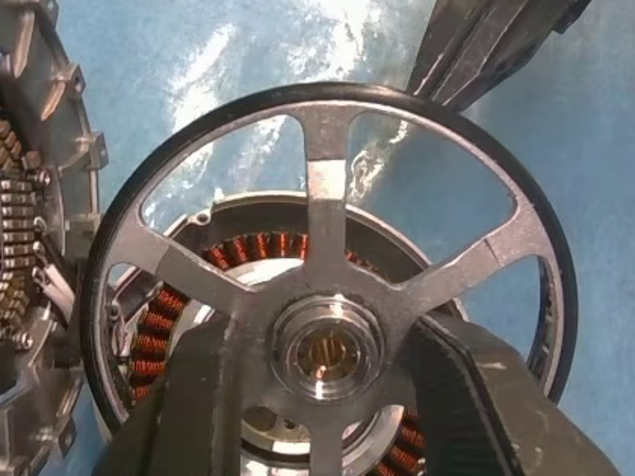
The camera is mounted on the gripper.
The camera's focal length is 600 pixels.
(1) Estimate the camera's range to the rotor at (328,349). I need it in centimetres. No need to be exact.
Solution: 9
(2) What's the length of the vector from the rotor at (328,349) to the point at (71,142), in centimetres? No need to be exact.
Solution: 7
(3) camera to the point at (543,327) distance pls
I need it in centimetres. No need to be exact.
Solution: 11
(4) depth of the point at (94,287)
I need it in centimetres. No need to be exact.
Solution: 10
